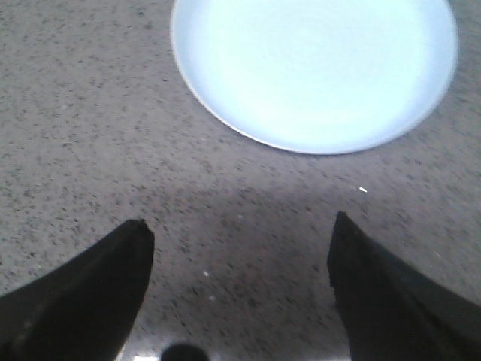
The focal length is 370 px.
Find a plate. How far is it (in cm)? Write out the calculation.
Location: (314, 77)
Opposite edges: (183, 77), (452, 77)
Size in pixels = 452 − 183 = 269 px
Actual size ≈ 17.2 cm
Distance = focal length × actual size ÷ size in pixels = 370 × 17.2 ÷ 269 = 23.7 cm
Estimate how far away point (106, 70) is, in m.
0.272
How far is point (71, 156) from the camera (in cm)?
24.7
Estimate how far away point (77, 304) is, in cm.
7.6
